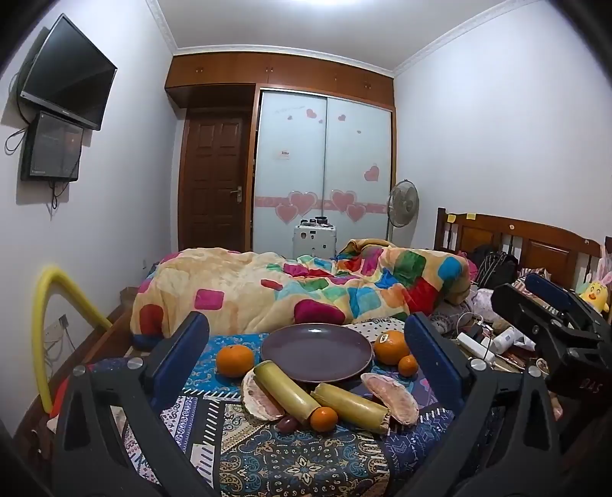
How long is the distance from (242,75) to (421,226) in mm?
2322

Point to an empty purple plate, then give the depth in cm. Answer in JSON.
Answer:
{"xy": [316, 351], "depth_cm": 39.8}

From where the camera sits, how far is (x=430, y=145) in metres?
1.790

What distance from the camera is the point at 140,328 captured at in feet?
1.891

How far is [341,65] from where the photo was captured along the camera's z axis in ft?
6.702

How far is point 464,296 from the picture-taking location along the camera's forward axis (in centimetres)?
80.6

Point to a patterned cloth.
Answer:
(291, 455)

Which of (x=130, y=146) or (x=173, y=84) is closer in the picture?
(x=130, y=146)

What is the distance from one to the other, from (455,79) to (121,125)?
2.665 metres

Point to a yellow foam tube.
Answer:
(39, 331)

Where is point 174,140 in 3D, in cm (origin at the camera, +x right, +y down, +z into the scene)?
(-163.7, -130.7, 235.7)

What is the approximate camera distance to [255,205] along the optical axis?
2201mm

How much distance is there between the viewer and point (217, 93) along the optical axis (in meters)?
2.040

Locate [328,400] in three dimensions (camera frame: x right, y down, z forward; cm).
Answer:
(2.7, 19.1, 24.6)

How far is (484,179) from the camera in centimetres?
124.2

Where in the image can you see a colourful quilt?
(306, 287)

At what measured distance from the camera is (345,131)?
2.224m

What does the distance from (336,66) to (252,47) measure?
0.943m

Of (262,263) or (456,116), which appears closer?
(262,263)

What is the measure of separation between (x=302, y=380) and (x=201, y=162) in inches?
112.18

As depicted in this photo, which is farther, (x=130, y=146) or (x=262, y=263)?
(x=130, y=146)
